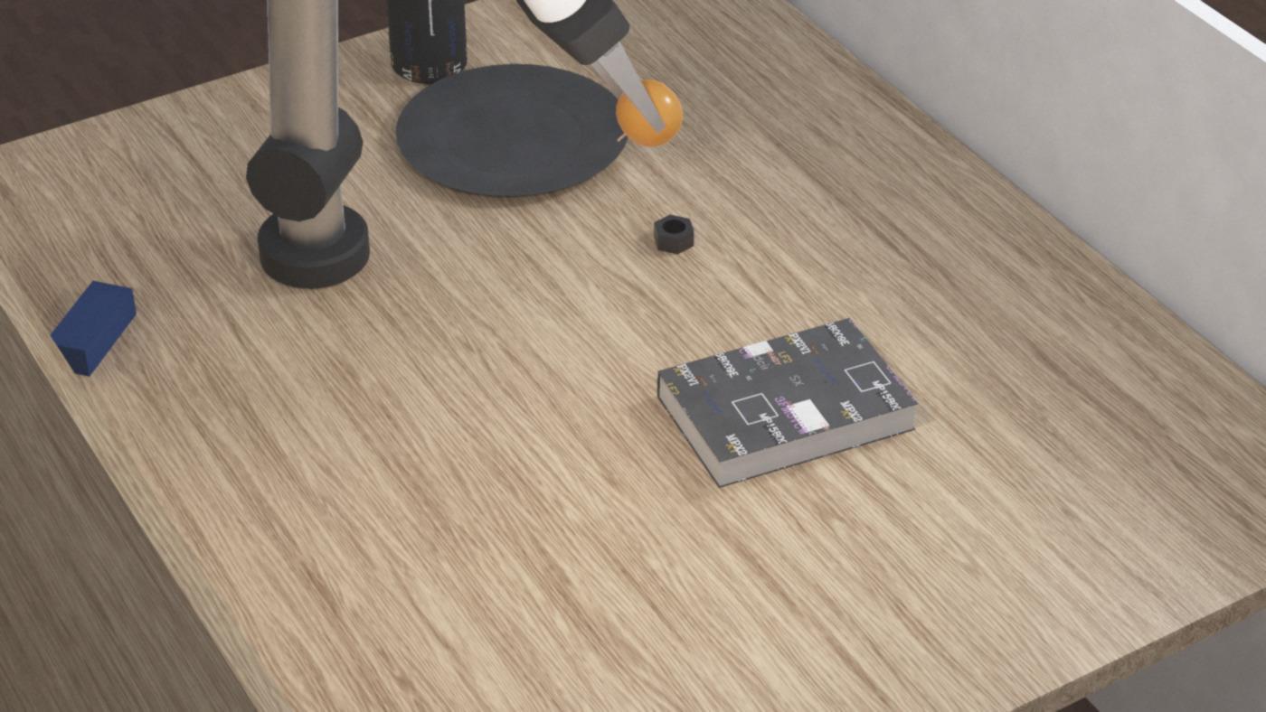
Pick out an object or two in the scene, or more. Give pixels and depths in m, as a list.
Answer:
- nut (674, 234): 2.484 m
- plate (511, 129): 2.661 m

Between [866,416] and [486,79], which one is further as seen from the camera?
[486,79]

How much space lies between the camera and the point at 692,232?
2.49m

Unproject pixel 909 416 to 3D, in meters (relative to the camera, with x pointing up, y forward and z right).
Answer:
(-0.058, 2.266, 0.263)

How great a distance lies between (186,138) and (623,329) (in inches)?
23.32

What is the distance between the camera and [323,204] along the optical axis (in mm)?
2371

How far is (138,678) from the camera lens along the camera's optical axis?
1.91 m

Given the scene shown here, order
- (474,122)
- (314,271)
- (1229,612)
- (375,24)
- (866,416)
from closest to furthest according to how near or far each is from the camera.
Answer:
(1229,612), (866,416), (314,271), (474,122), (375,24)

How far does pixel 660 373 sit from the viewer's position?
2290 mm

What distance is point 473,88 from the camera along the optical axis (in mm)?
2713

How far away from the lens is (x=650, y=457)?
88.47 inches

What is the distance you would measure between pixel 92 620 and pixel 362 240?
583 millimetres

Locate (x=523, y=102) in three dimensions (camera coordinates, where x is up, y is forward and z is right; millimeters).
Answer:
(288, 2703, -125)

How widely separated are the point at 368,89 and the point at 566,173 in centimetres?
29.3

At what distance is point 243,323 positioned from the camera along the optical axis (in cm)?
240.1

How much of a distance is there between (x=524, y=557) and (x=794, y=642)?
0.26m

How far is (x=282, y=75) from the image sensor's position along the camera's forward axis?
2.30m

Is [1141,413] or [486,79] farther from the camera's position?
[486,79]
